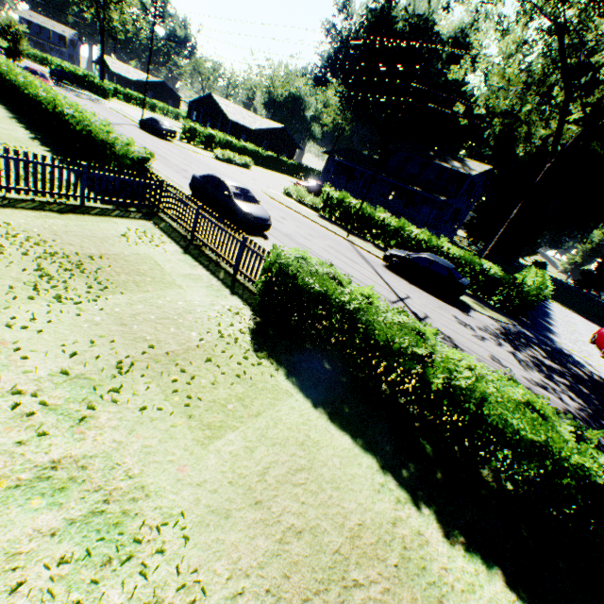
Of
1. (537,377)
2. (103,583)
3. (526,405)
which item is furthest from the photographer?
(537,377)

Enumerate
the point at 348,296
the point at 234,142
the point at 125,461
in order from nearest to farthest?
the point at 125,461
the point at 348,296
the point at 234,142

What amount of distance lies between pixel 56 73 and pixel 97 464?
6831 cm

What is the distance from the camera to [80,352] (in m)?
4.81

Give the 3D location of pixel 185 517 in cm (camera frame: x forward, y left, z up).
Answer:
(340, 131, -243)

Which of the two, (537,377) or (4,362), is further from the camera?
(537,377)

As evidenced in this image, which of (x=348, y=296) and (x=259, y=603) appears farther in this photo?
(x=348, y=296)

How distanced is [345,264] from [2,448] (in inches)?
532

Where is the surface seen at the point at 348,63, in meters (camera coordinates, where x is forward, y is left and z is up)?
(54.34, -8.41, 42.88)

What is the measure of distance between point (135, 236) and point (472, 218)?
53.8 meters

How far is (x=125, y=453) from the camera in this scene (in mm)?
3756

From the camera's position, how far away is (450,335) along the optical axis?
11773 millimetres

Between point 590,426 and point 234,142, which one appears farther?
point 234,142

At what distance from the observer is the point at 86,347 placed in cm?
493

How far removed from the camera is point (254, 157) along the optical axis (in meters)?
45.0

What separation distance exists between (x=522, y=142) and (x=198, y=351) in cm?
2420

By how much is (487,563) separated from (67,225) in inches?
450

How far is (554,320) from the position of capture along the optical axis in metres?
23.2

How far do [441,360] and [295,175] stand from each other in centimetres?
5359

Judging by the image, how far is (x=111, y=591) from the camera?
8.90 ft

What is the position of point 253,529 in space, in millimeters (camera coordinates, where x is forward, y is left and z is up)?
(3539, 570, -2671)

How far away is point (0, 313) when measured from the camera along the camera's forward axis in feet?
16.1

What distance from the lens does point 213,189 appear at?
14156mm
